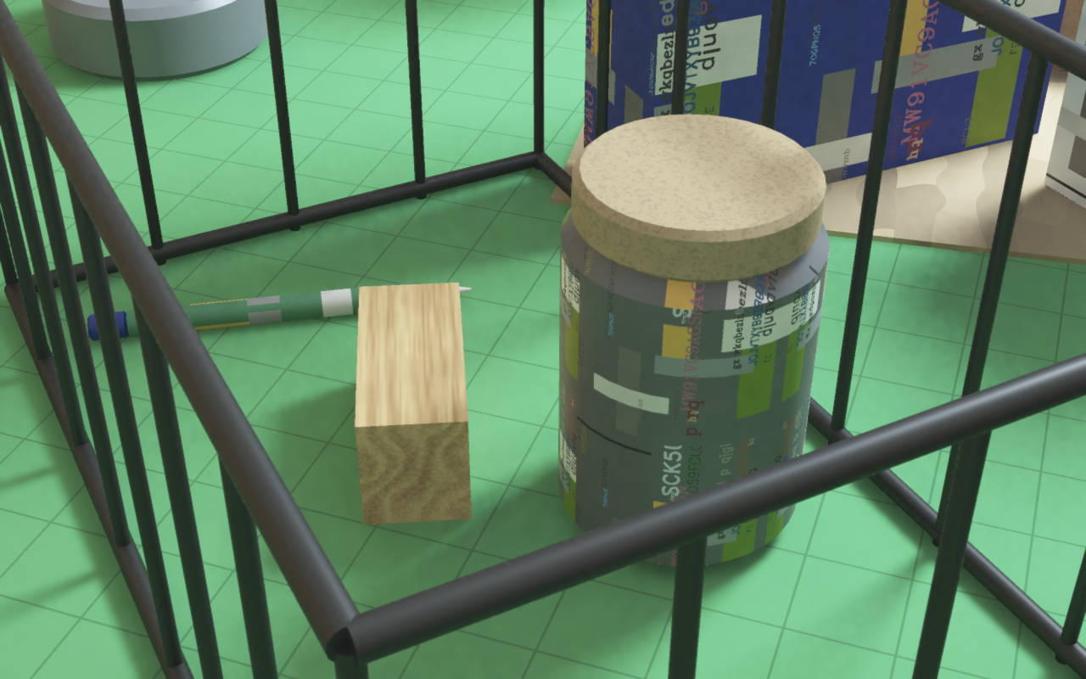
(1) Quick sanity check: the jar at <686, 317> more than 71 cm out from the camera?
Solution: no
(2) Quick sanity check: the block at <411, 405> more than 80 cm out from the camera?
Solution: no
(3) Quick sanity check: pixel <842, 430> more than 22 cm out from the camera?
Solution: yes
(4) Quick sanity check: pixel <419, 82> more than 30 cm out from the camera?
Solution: yes
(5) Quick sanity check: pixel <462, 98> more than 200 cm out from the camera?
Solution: no
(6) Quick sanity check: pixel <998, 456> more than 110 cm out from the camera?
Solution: no
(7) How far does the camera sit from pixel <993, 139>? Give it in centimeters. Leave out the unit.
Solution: 63.1
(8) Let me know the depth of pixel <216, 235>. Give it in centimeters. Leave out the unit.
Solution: 56.6
